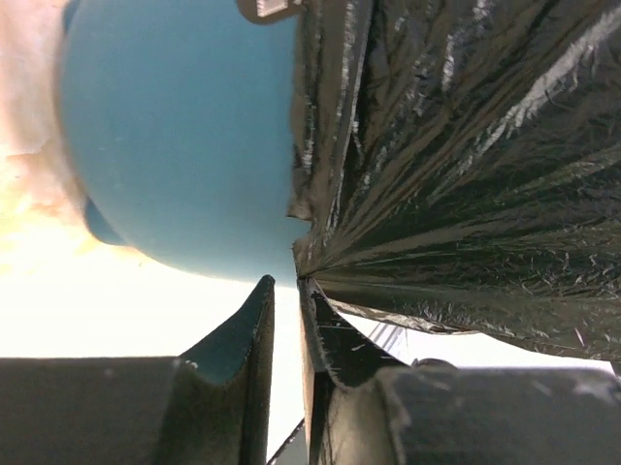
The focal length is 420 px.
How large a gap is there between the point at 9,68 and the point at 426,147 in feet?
0.688

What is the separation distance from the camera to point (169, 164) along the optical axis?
0.178 metres

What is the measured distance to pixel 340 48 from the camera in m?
0.116

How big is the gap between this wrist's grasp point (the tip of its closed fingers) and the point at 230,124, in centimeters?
6.6

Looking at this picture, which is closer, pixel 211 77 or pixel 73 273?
pixel 211 77

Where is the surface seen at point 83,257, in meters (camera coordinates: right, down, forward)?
(-0.133, 0.015, 0.237)

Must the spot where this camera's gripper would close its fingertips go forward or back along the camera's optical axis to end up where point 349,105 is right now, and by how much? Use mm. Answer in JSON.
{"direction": "back", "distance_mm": 29}

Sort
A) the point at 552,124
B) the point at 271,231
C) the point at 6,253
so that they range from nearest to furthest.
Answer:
the point at 552,124, the point at 271,231, the point at 6,253

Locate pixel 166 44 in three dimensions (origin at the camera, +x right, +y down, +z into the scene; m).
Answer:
(-0.057, -0.074, 0.162)

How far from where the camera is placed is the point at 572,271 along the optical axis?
132 mm

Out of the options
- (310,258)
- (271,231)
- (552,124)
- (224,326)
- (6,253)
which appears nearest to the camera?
(224,326)

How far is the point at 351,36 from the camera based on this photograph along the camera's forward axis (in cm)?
11.4

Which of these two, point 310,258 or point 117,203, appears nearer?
point 310,258

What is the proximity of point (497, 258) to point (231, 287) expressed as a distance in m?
0.266

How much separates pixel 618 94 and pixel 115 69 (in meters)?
0.181

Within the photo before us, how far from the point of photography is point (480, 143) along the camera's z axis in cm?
12.1

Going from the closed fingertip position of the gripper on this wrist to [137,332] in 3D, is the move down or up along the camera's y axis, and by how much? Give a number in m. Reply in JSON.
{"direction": "down", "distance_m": 0.047}

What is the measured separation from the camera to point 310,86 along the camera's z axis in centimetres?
12.8

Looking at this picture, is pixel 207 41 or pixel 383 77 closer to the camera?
pixel 383 77

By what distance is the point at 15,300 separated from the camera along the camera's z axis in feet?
0.663

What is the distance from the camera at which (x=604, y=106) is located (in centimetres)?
11.4

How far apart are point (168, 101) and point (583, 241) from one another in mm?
155

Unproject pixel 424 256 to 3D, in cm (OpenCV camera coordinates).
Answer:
(3.7, 0.8, 13.8)

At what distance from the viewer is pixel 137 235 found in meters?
0.213

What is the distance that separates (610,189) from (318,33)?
0.093 meters

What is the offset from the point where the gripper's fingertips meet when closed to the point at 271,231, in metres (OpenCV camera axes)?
(-0.008, -0.020, 0.026)

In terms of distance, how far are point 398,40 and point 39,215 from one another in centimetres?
20.0
